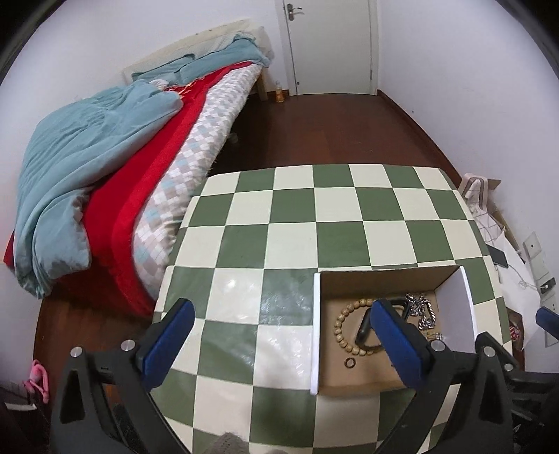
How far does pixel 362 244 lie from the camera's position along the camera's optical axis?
0.996 ft

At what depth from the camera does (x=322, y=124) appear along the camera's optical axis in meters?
1.431

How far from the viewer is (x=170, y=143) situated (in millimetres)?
516

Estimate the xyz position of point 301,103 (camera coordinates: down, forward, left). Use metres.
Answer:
(-1.274, 1.749, -0.195)

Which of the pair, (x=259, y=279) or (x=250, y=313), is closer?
(x=250, y=313)

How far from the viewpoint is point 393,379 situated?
18.9cm

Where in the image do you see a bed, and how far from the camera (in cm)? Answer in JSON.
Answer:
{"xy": [105, 168], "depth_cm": 42.6}

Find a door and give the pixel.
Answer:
[328, 45]

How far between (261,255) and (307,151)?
1.092m

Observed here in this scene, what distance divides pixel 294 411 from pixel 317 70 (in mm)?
2392

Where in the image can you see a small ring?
(350, 363)

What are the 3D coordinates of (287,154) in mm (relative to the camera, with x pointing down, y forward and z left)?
(-505, 1239, -40)

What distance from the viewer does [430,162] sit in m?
1.082

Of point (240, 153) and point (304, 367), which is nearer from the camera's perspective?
point (304, 367)

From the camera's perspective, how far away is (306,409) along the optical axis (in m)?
0.187

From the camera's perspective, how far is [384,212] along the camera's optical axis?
0.332 metres

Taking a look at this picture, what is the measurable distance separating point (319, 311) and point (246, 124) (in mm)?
1737

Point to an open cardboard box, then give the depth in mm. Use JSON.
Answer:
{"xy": [384, 279], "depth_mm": 214}

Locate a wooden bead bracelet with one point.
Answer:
[338, 330]

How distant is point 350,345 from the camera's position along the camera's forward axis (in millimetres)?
220

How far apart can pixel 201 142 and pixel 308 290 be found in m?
0.530

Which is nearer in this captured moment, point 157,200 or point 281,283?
point 281,283
